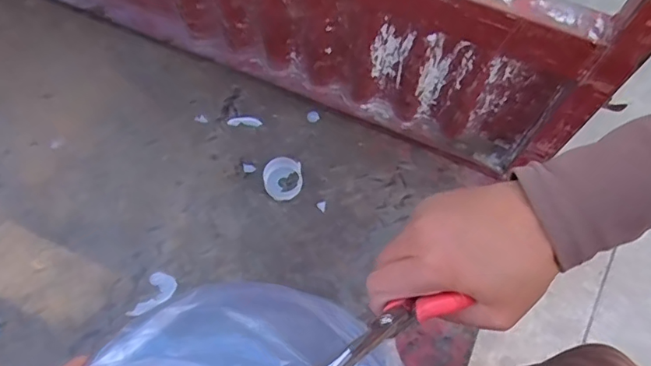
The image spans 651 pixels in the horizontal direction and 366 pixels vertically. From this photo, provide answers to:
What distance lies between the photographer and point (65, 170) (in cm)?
78.3

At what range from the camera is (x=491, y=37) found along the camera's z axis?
542mm

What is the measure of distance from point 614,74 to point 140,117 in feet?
2.15

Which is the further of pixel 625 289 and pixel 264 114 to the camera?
pixel 625 289

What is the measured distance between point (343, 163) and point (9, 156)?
1.678 ft

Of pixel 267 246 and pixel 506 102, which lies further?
pixel 267 246

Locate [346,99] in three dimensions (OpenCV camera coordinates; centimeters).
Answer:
(3.2, -13.2, 81.5)

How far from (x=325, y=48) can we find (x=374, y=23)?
11.2 centimetres

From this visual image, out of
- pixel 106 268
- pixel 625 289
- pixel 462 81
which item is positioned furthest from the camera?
pixel 625 289

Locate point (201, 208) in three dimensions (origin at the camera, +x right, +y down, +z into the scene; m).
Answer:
(-0.189, 0.039, 0.788)

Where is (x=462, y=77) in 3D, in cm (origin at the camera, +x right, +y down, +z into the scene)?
(17.6, -13.5, 66.1)

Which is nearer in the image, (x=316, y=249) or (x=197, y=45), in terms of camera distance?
(x=316, y=249)

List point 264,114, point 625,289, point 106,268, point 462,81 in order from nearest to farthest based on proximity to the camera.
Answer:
point 462,81
point 106,268
point 264,114
point 625,289

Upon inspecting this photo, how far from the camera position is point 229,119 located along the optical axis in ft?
2.70

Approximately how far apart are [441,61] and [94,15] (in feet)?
1.96

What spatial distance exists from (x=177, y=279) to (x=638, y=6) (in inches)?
24.91

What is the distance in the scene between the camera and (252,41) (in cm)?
81.2

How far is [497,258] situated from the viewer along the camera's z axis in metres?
0.28

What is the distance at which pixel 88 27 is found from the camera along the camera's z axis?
0.89m

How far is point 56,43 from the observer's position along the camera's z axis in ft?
2.88

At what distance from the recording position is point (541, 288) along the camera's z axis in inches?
10.93

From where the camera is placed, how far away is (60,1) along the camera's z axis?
0.89m

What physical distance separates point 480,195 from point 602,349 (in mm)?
235
